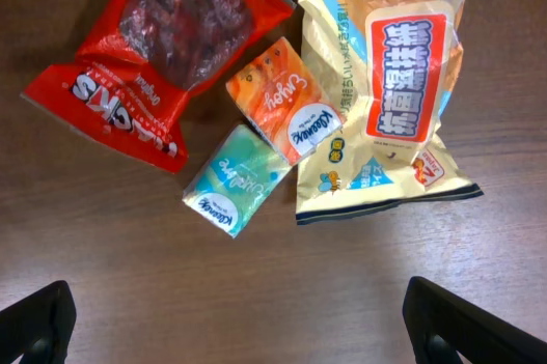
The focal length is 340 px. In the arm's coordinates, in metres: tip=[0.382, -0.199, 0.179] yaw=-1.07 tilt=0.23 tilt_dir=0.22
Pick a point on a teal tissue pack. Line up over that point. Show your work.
Teal tissue pack: at (233, 178)
Spot straight below the gripper: (226, 175)
Offset right in the picture: about 0.004 m
Offset up in the picture: about -0.003 m
Picture right, in the arm's axes = (cos(yaw), sin(yaw)) = (cos(-1.07), sin(-1.07)) = (0.480, -0.877)
Picture up, in the arm's axes = (-sin(yaw), cos(yaw)) = (0.877, 0.480)
Move = offset right * picture right + offset up * picture up = 0.004 * (0.480, -0.877) + (-0.003) * (0.877, 0.480) = (-0.001, -0.005) m
New position = tip + move = (0.382, -0.199) + (-0.001, -0.005) = (0.381, -0.204) m
Distance to move = sqrt((-0.001)^2 + (-0.005)^2) = 0.005 m
Lined up before the move (within 0.02 m)? 0.005 < 0.02, so yes
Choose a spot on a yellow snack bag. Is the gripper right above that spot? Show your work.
Yellow snack bag: at (391, 106)
Spot straight below the gripper: (226, 175)
Offset right in the picture: about 0.119 m
Offset up in the picture: about 0.050 m
Picture right, in the arm's axes = (cos(yaw), sin(yaw)) = (cos(-1.07), sin(-1.07)) = (0.480, -0.877)
Picture up, in the arm's axes = (-sin(yaw), cos(yaw)) = (0.877, 0.480)
Move = offset right * picture right + offset up * picture up = 0.119 * (0.480, -0.877) + 0.050 * (0.877, 0.480) = (0.101, -0.080) m
New position = tip + move = (0.382, -0.199) + (0.101, -0.080) = (0.483, -0.279) m
Distance to move = sqrt(0.101^2 + (-0.080)^2) = 0.129 m
Lined up (within 0.02 m)? 0.129 >= 0.02, so no
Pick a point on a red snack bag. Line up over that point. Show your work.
Red snack bag: at (158, 63)
Spot straight below the gripper: (226, 175)
Offset right in the picture: about -0.046 m
Offset up in the picture: about 0.076 m
Picture right, in the arm's axes = (cos(yaw), sin(yaw)) = (cos(-1.07), sin(-1.07)) = (0.480, -0.877)
Picture up, in the arm's axes = (-sin(yaw), cos(yaw)) = (0.877, 0.480)
Move = offset right * picture right + offset up * picture up = -0.046 * (0.480, -0.877) + 0.076 * (0.877, 0.480) = (0.045, 0.077) m
New position = tip + move = (0.382, -0.199) + (0.045, 0.077) = (0.427, -0.122) m
Distance to move = sqrt(0.045^2 + 0.077^2) = 0.089 m
Lined up before the move (within 0.02 m)? 0.089 >= 0.02, so no
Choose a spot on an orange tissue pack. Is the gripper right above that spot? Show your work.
Orange tissue pack: at (283, 95)
Spot straight below the gripper: (226, 175)
Offset right in the picture: about 0.038 m
Offset up in the picture: about 0.057 m
Picture right, in the arm's axes = (cos(yaw), sin(yaw)) = (cos(-1.07), sin(-1.07)) = (0.480, -0.877)
Picture up, in the arm's axes = (-sin(yaw), cos(yaw)) = (0.877, 0.480)
Move = offset right * picture right + offset up * picture up = 0.038 * (0.480, -0.877) + 0.057 * (0.877, 0.480) = (0.068, -0.006) m
New position = tip + move = (0.382, -0.199) + (0.068, -0.006) = (0.450, -0.205) m
Distance to move = sqrt(0.068^2 + (-0.006)^2) = 0.068 m
Lined up (within 0.02 m)? 0.068 >= 0.02, so no
